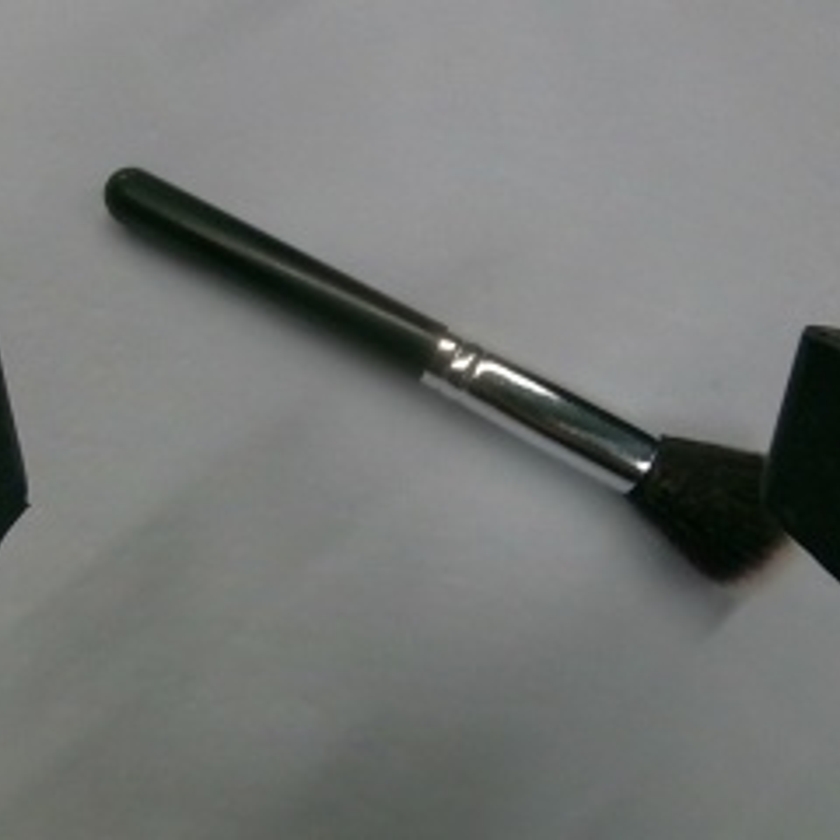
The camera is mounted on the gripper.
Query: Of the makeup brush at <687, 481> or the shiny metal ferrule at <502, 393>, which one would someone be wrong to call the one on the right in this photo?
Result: the shiny metal ferrule
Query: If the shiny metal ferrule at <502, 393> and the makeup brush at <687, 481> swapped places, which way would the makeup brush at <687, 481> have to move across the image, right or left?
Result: left
